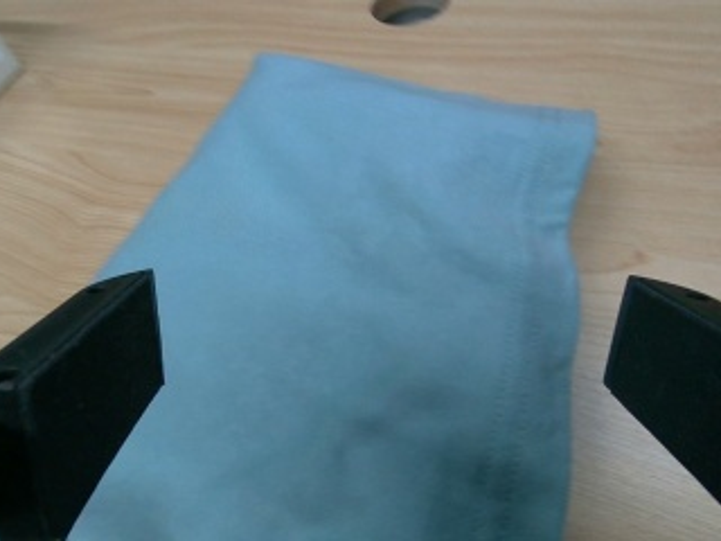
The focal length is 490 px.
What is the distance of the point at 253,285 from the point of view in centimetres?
17.8

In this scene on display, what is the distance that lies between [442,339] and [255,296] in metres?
0.069

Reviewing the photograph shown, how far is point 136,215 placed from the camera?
0.819ft

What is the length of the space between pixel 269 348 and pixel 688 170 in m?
0.187

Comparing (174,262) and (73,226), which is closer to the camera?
(174,262)

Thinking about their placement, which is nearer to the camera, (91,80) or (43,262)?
(43,262)

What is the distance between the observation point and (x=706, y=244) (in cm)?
19.3

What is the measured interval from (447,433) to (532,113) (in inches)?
4.98

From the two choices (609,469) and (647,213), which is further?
(647,213)

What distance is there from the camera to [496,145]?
0.603ft

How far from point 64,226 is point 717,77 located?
0.333 metres

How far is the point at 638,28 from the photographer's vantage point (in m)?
0.265

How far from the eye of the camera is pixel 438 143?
0.185 m

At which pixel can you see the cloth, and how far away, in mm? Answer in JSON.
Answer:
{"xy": [363, 226], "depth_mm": 175}

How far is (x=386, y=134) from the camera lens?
19.2 centimetres

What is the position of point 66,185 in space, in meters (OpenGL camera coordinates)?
(-0.170, 0.049, -0.272)

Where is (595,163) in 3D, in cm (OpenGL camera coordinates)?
(10.4, 4.7, -22.1)

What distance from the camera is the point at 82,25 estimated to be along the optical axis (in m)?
0.376
